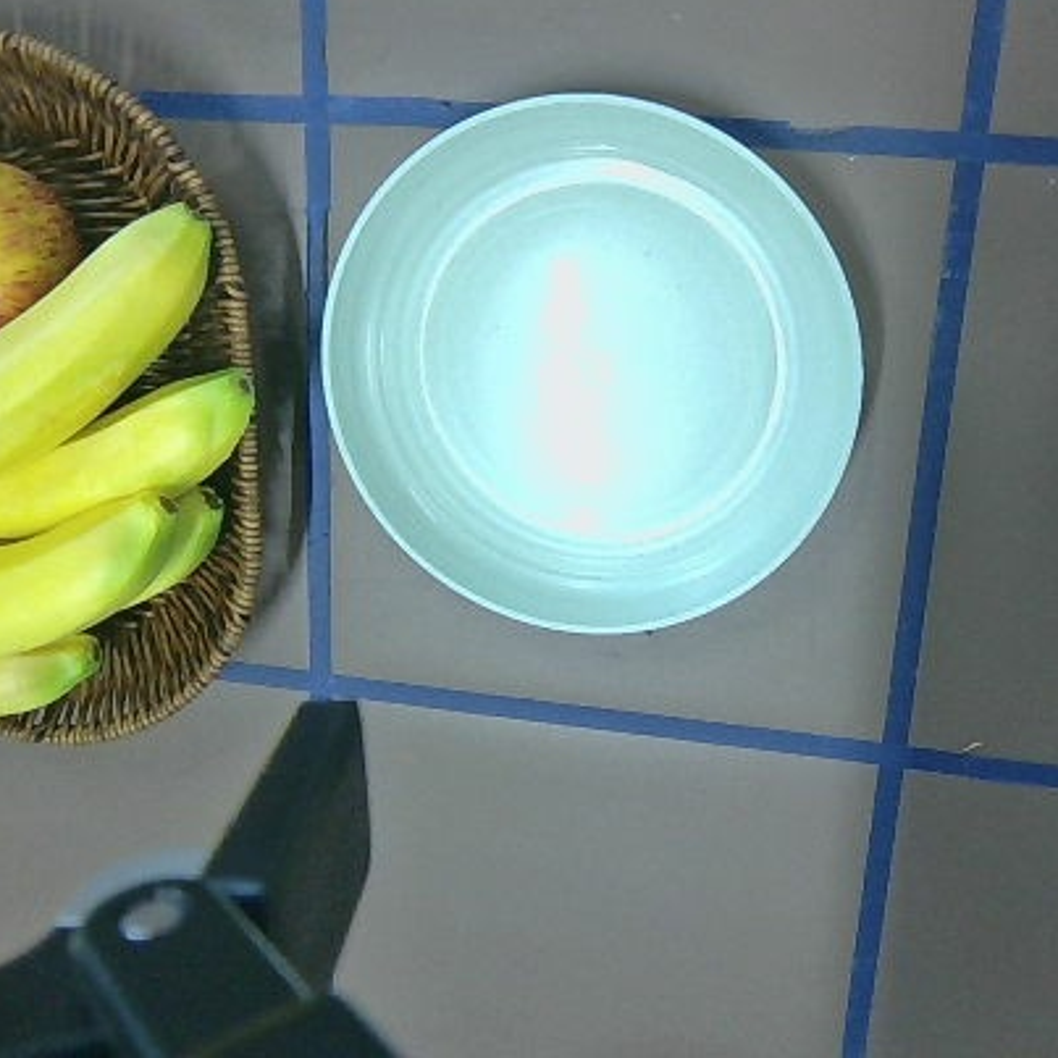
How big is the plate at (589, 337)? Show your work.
Actual size ≈ 19.5 cm
Edges: (592, 95), (592, 631)
Size in the image = 631 − 95 = 536 px
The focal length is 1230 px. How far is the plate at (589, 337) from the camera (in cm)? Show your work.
Depth = focal length × actual size ÷ size in the image = 1230 × 19.5 ÷ 536 = 44.7 cm
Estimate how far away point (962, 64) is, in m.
0.416
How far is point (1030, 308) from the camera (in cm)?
43.4
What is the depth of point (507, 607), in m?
0.464
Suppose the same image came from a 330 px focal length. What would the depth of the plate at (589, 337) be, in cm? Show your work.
Depth = focal length × actual size ÷ size in the image = 330 × 19.5 ÷ 536 = 12.0 cm
